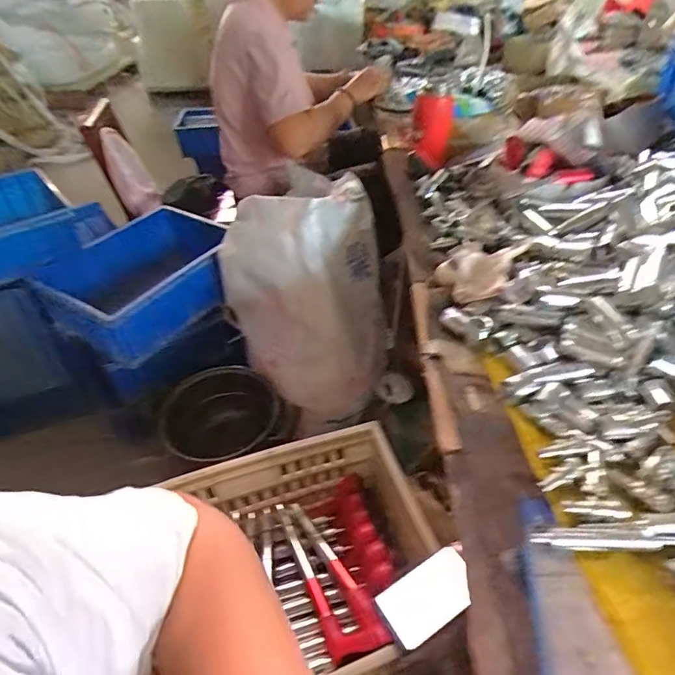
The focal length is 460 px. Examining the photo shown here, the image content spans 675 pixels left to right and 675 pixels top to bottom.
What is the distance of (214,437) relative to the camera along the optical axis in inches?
47.74

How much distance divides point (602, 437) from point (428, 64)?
1566 millimetres

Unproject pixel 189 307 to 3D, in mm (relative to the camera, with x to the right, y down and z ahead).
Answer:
(-353, -71, 1103)

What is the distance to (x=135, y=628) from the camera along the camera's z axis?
0.264m

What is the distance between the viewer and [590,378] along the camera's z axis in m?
0.531

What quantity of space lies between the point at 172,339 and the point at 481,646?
2.932 feet

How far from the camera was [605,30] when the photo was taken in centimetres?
172.9

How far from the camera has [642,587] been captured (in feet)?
1.242

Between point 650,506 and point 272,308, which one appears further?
point 272,308

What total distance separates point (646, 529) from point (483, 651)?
0.184m

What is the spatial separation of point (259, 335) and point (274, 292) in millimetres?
132

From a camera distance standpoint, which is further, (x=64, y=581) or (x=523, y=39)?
(x=523, y=39)

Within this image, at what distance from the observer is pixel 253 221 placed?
965 millimetres

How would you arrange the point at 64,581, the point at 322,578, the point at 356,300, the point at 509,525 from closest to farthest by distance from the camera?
the point at 64,581 < the point at 509,525 < the point at 322,578 < the point at 356,300

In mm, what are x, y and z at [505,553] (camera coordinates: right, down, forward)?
(145, 187, 399)

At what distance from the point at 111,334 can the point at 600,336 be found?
0.918 meters

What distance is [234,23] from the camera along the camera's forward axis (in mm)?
1065

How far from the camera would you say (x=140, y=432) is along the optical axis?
1.174 m

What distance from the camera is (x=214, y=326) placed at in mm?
1218

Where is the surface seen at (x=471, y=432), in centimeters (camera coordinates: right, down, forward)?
(14.5, 10.3, 50.0)

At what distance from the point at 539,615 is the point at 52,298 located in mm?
1157

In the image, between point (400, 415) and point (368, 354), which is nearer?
point (368, 354)

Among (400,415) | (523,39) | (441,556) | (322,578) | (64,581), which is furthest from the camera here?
(523,39)
